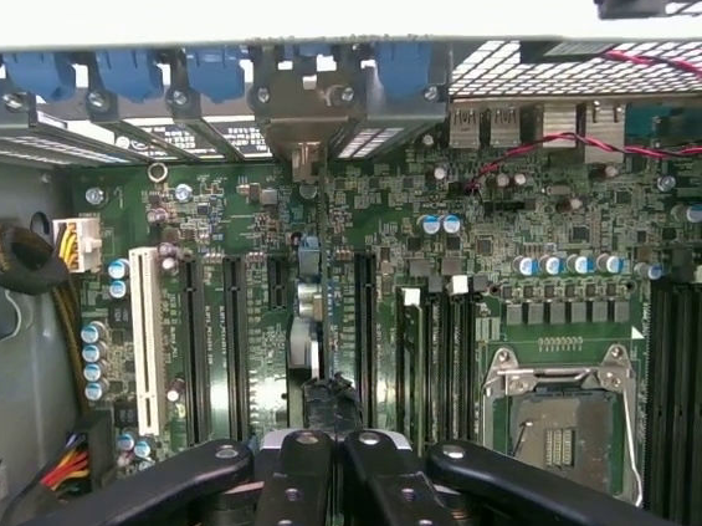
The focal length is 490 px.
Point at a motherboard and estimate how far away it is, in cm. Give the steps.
Position in the image: (474, 295)
Edges: (80, 290), (649, 323)
Span in pixels = sqrt((649 - 80)^2 + (323 - 290)^2) = 570 px
True span ≈ 27.4 cm
Distance from the camera = focal length * true span / span in pixels = 490 * 27.4 / 570 = 23.6 cm
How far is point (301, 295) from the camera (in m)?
0.172
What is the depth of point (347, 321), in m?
0.233
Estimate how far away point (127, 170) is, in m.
0.227
